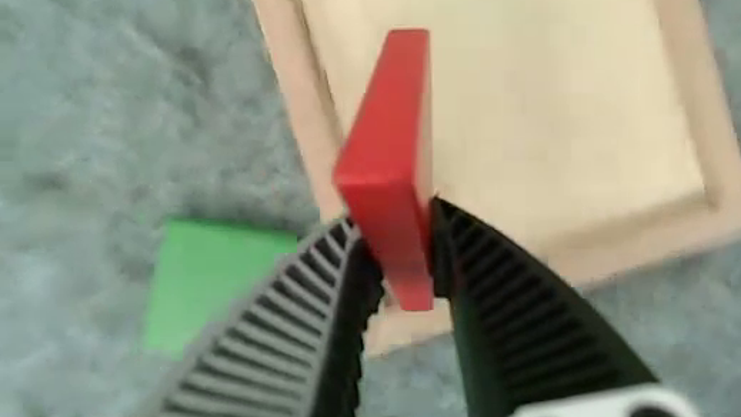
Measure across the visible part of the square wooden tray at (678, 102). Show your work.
Real size ~ 10.7 cm
Opposite edges: (296, 137), (705, 19)
Apparent size = sqrt((705 - 296)**2 + (137 - 19)**2) = 426 px
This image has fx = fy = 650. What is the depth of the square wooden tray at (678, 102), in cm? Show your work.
Depth = focal length * real size / apparent size = 650 * 10.7 / 426 = 16.3 cm
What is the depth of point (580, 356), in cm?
8.7
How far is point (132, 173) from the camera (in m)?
0.17
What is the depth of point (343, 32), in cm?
16.9
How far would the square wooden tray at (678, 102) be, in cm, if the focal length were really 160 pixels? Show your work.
Depth = focal length * real size / apparent size = 160 * 10.7 / 426 = 4.0 cm
